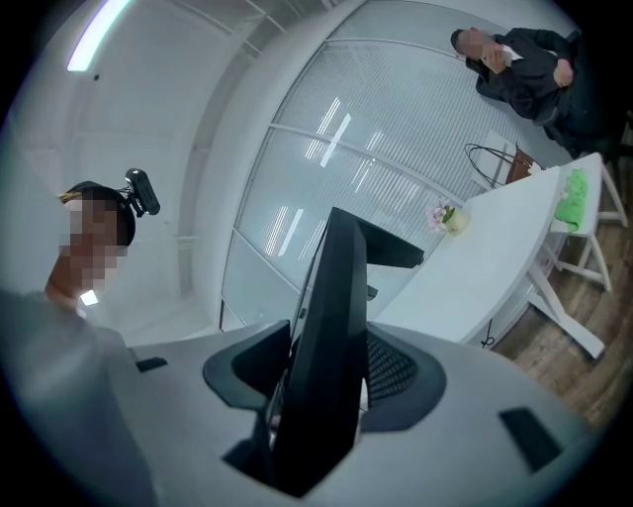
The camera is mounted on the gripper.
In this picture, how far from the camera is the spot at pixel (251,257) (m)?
1.39 m.
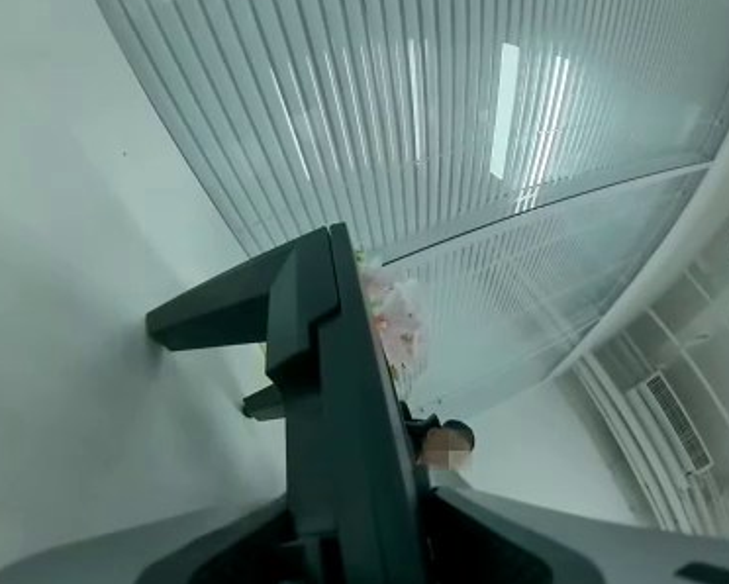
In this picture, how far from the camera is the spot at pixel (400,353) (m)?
0.25 m.
